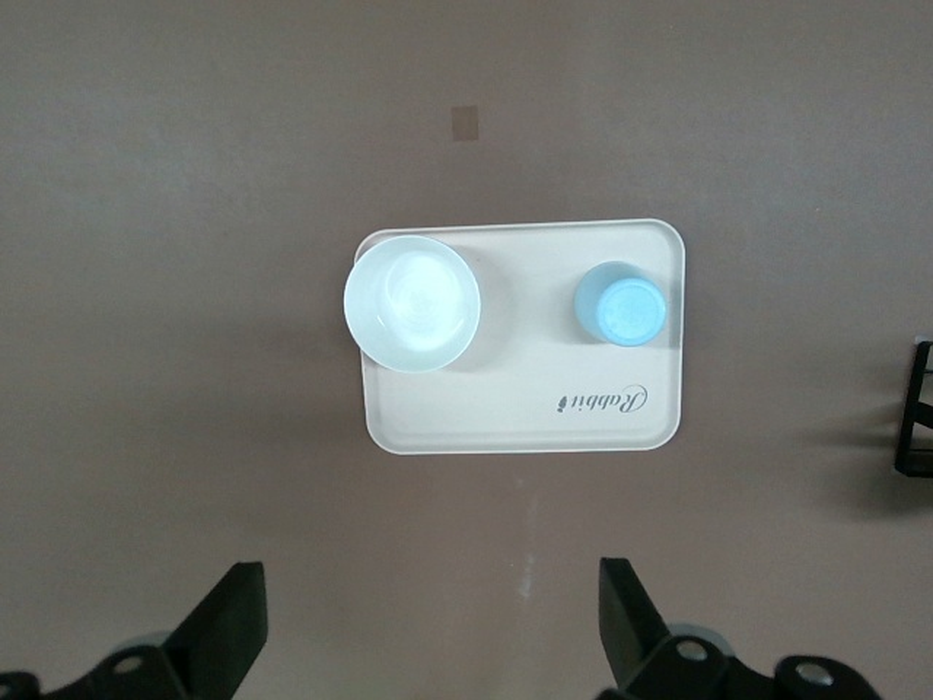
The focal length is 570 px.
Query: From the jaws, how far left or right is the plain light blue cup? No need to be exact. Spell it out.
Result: twelve centimetres to the right
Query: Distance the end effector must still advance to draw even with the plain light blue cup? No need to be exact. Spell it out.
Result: twenty-eight centimetres
